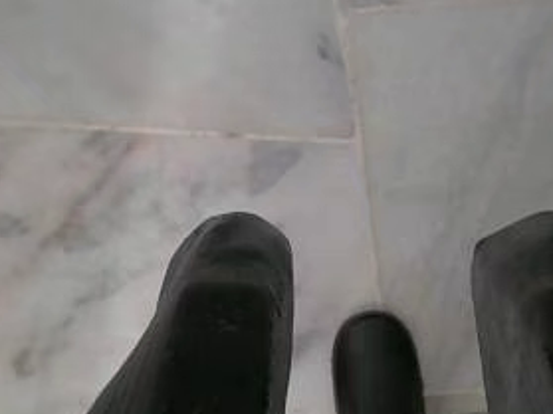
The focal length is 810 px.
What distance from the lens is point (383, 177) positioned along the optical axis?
0.654 metres

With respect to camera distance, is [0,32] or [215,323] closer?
[215,323]

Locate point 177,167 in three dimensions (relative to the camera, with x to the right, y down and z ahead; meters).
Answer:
(-0.082, -0.033, 0.668)

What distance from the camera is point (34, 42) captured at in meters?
0.678

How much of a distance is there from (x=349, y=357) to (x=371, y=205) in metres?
0.125

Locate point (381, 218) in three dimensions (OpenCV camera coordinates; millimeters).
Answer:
(86, 10, 654)

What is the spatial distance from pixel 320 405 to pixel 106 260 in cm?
21.3

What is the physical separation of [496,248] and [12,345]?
0.645m

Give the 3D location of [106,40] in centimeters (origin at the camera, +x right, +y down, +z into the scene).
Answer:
(-14.2, -13.9, 67.3)

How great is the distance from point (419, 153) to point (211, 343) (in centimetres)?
59.6

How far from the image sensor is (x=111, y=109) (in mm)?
672

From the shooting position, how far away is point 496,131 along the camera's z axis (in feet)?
2.125

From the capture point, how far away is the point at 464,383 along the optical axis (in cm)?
64.6

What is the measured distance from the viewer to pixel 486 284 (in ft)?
0.294

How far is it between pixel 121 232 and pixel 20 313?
0.356ft

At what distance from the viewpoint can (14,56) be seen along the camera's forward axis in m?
0.679

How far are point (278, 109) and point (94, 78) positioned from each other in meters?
0.156

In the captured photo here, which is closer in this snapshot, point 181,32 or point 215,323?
point 215,323

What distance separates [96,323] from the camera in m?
0.672

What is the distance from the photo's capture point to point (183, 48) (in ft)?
2.192
